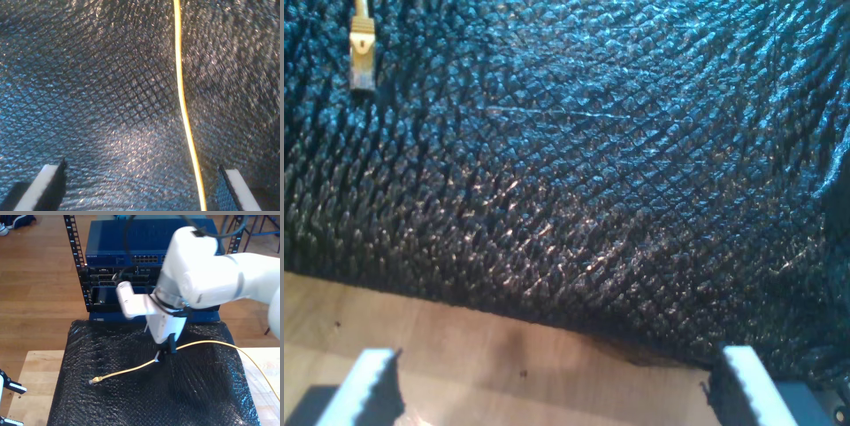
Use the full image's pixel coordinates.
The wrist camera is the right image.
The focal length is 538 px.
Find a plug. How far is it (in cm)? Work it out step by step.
Location: (361, 55)
Edge pixels: (350, 46), (374, 46)
Span in the image = 374 - 350 = 24 px
Physical span ≈ 1.2 cm
Depth = focal length * physical span / span in the image = 538 * 1.2 / 24 = 26.9 cm
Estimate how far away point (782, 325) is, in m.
0.245
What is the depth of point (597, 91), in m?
0.284
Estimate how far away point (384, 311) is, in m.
0.329
